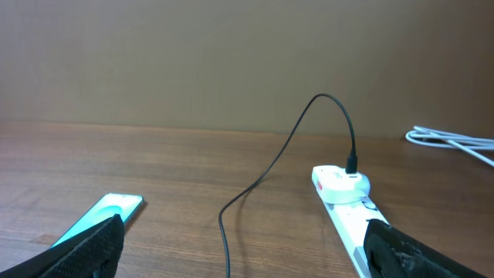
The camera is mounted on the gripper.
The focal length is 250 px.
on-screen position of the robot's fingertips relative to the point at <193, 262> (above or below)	above
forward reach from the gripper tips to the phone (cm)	22.7
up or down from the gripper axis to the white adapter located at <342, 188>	down
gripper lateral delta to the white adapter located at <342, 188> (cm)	13.4 to the right
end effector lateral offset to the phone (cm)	18.6 to the left
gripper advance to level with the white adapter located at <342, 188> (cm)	21.5
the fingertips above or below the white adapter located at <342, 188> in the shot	below
